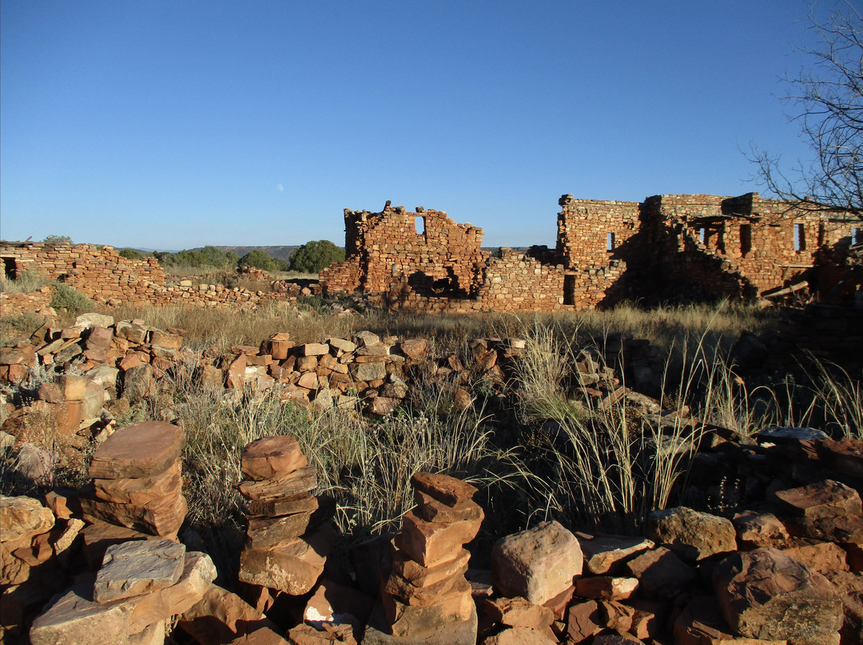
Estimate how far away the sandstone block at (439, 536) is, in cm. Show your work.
Edges: (397, 536), (470, 540)
Actual size: about 31.0 cm
Apparent size = sqrt((470 - 397)^2 + (540 - 536)^2) = 73 px
Focal length: about 530 px
Distance from the camera = focal length * actual size / apparent size = 530 * 31.0 / 73 = 225.1 cm
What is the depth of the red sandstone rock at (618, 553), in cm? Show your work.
Edges: (576, 536), (654, 542)
Actual size: about 38.3 cm
Apparent size = sqrt((654 - 576)^2 + (542 - 536)^2) = 78 px
Distance from the camera = focal length * actual size / apparent size = 530 * 38.3 / 78 = 260.2 cm
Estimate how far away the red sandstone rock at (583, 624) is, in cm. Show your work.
Edges: (580, 602), (580, 641)
Actual size: about 17.6 cm
Apparent size = 641 - 602 = 39 px
Distance from the camera = focal length * actual size / apparent size = 530 * 17.6 / 39 = 239.2 cm
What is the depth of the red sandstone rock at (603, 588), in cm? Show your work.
Edges: (575, 585), (637, 588)
Actual size: about 28.5 cm
Apparent size = sqrt((637 - 575)^2 + (588 - 585)^2) = 62 px
Distance from the camera = focal length * actual size / apparent size = 530 * 28.5 / 62 = 243.6 cm
